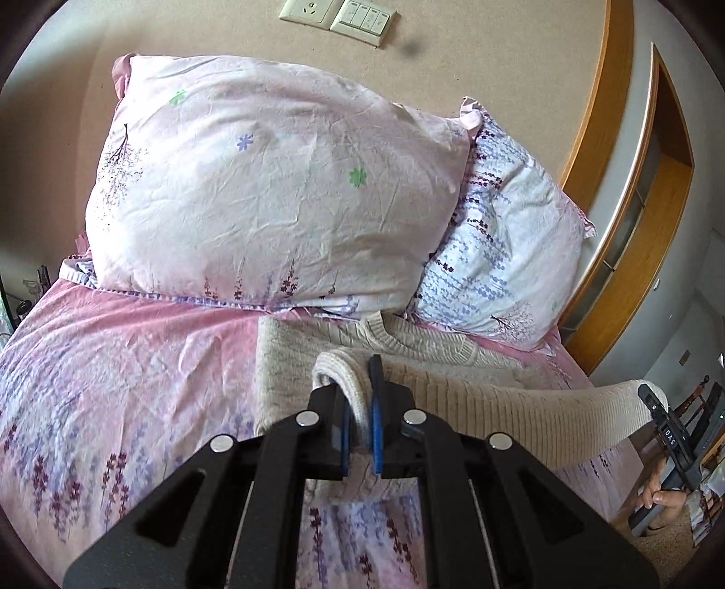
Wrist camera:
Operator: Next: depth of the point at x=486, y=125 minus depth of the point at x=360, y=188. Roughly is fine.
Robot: It's 8 centimeters farther away.
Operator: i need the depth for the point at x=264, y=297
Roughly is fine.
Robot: It's roughly 35 centimeters from the lens.
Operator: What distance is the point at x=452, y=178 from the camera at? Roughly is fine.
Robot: I'd estimate 38 centimeters.
